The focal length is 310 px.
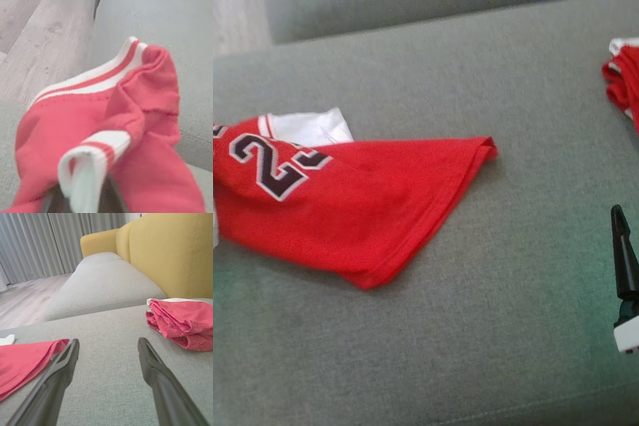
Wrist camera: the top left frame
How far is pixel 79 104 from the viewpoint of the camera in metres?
0.120

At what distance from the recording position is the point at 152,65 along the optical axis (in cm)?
11.7

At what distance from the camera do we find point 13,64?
1.057 metres

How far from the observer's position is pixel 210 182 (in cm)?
33.8

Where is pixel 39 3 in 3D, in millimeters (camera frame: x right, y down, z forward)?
(-323, -489, 1557)

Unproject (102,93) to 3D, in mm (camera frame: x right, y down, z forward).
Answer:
(-2, -5, 123)

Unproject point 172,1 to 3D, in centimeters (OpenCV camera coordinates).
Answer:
(18.6, -29.6, 95.9)

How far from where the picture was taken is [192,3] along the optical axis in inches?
40.11

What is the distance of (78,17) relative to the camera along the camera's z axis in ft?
5.293

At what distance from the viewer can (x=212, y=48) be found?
73.9cm

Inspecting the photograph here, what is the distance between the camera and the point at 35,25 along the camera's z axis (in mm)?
1354

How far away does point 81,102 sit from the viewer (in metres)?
0.121
